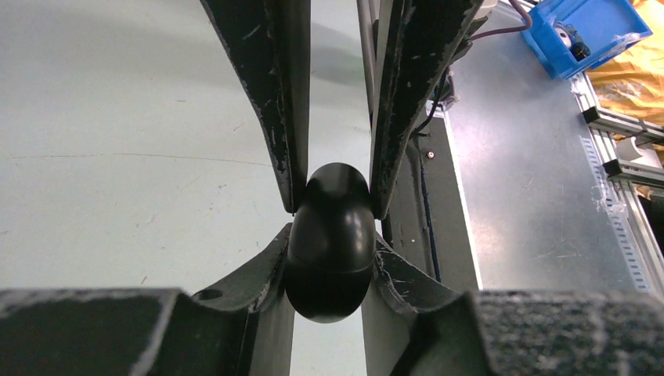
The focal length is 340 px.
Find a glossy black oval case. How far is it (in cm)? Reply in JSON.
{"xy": [330, 243], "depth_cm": 8.9}
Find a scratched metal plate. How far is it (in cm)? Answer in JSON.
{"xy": [540, 180], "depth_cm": 55.0}
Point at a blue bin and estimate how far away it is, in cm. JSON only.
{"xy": [583, 31], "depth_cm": 76.0}
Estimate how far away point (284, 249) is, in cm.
10.9
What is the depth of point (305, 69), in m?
0.107
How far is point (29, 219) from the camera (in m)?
0.271
